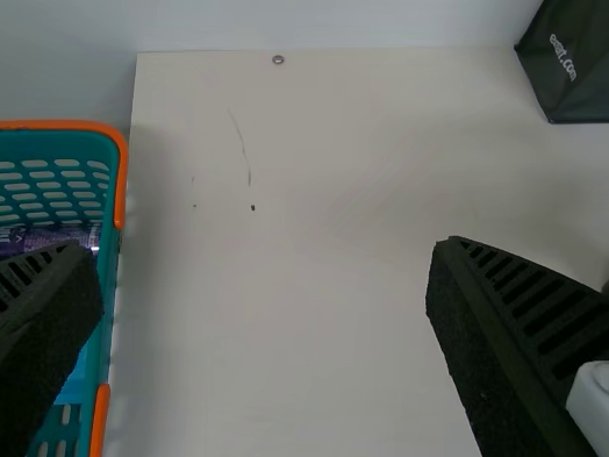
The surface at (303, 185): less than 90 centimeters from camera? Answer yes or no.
yes
